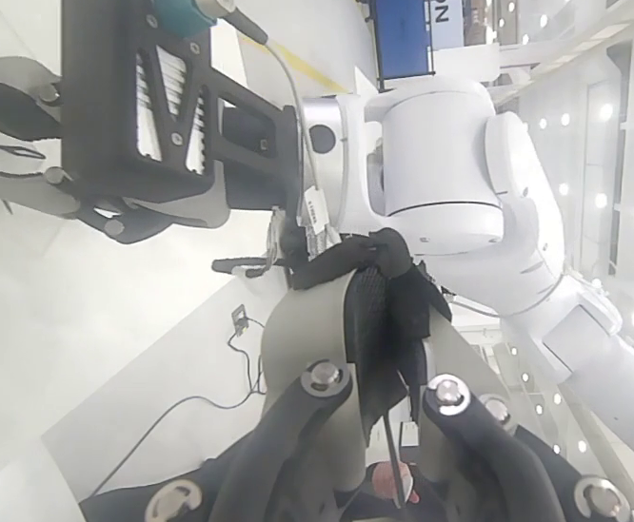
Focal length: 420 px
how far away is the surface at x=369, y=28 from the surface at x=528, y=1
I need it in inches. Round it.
93 inches.
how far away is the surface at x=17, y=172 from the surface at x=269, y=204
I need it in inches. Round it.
6 inches.
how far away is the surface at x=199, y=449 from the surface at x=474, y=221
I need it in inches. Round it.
65 inches.
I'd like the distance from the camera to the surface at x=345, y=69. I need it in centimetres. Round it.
459 centimetres.
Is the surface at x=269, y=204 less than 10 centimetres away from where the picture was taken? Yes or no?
No.
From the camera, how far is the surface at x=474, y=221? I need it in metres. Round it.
0.23 metres.
